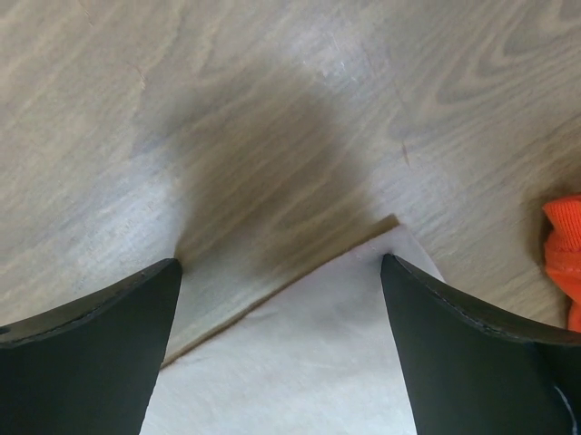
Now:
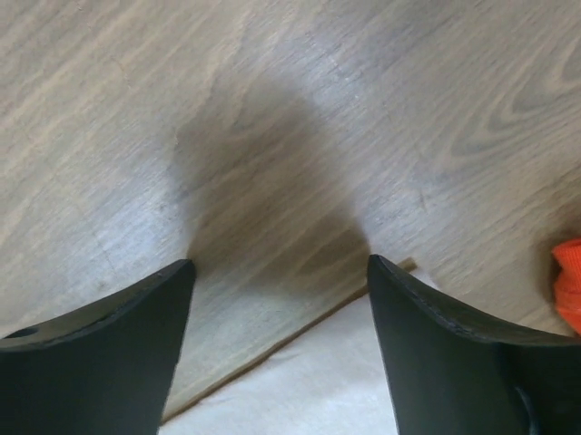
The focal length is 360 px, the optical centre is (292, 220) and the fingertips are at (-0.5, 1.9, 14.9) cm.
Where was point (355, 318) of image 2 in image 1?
[335, 278]
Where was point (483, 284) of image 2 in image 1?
[469, 244]
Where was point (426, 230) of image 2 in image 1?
[408, 185]
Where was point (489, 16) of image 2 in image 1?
out of view
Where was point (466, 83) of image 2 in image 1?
[453, 23]
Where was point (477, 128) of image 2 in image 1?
[465, 73]
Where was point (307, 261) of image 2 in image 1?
[283, 217]
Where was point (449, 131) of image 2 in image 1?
[435, 76]
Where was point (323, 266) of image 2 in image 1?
[300, 222]
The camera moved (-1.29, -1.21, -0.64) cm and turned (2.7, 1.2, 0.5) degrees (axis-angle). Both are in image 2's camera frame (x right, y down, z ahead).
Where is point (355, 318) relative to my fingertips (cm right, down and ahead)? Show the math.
Same point in image 1: (335, 278)
Lens distortion: small
With the camera's turn undone = (335, 278) rotated by (-2.7, -1.2, -0.5) degrees = (328, 295)
Parallax in x = 328 - 355 = -27 px
Pixels from centre = 328 - 292 = 36 px
Depth = (focal length × move right - pixels from centre × move ahead) / parallax = (360 × (-1.29) - 36 × (-0.64)) / (-27) = (-464.4 - (-23.04)) / (-27) = -441.36 / (-27) = 16.3 cm
Right of the camera = (x - centre x) × depth / focal length = (355 - 292) × 16.3 / 360 = 2.9 cm
Down from the camera = (y - centre y) × depth / focal length = (318 - 220) × 16.3 / 360 = 4.4 cm
Offset = (right, down, depth) - fingertips = (2.9, 4.4, 16.3) - (-0.5, 1.9, 14.9) = (3.4, 2.5, 1.4) cm
If I closed now, would that point be between the fingertips? no
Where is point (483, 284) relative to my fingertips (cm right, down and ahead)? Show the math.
Same point in image 1: (469, 244)
Lens distortion: small
With the camera's turn undone = (469, 244) rotated by (-2.7, -1.2, -0.5) degrees = (461, 259)
Parallax in y = 259 - 284 = -25 px
Pixels from centre = 259 - 220 = 39 px
Depth = (focal length × move down - pixels from centre × move ahead) / parallax = (360 × (-1.21) - 39 × (-0.64)) / (-25) = (-435.6 - (-24.96)) / (-25) = -410.64 / (-25) = 16.4 cm
Right of the camera = (x - centre x) × depth / focal length = (483 - 292) × 16.4 / 360 = 8.7 cm
Down from the camera = (y - centre y) × depth / focal length = (284 - 220) × 16.4 / 360 = 2.9 cm
Offset = (right, down, depth) - fingertips = (8.7, 2.9, 16.4) - (-0.5, 1.9, 14.9) = (9.2, 1.0, 1.5) cm
If I closed now, would that point be between the fingertips? no
